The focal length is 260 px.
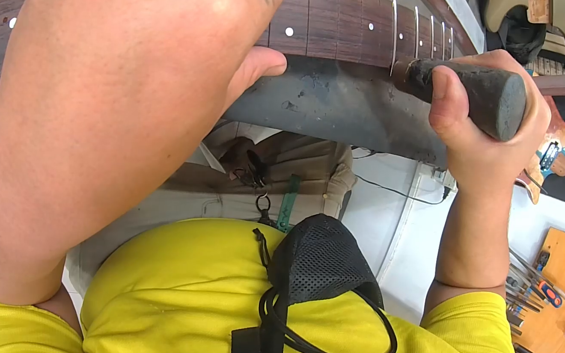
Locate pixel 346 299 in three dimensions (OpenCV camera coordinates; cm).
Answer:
(6.8, 13.5, 25.8)

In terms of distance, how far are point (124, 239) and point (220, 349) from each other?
21.0 centimetres

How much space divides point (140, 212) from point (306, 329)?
25.1cm

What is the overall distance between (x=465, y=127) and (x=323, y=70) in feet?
0.35

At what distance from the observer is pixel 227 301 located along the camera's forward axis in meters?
0.22

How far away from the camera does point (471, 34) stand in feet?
0.87

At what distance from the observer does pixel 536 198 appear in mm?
445

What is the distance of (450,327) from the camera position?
8.65 inches

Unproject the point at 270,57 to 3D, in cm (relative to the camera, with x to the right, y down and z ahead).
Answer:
(-0.6, -5.9, 12.2)

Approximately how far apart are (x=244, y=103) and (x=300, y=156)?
0.36m

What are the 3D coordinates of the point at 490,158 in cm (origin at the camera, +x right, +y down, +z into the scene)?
(13.3, -0.9, 12.9)

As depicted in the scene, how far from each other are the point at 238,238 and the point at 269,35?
25.0cm

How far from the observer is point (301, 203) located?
0.47m

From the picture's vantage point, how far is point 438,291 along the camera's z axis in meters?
0.30

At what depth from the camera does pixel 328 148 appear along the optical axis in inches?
20.99

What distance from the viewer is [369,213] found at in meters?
0.96

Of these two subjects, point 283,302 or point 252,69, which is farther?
point 283,302

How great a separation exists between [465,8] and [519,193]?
577 millimetres

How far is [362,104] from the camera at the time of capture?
8.34 inches
